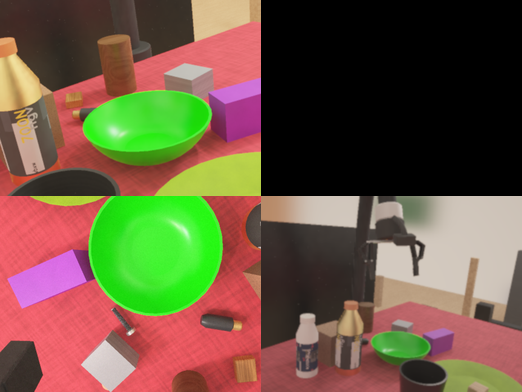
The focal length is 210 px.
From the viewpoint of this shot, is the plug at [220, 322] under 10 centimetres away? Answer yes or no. No.
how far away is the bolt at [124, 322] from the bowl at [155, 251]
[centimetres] 10.7 centimetres.
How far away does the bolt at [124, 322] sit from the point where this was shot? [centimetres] 30.2 centimetres.
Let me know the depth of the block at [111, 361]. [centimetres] 28.3 centimetres.
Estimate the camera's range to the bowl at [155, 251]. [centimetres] 28.4 centimetres.
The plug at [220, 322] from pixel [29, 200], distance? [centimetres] 30.7 centimetres.
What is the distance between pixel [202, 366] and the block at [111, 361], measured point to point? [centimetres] 13.3 centimetres.
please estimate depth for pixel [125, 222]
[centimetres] 27.4 centimetres.
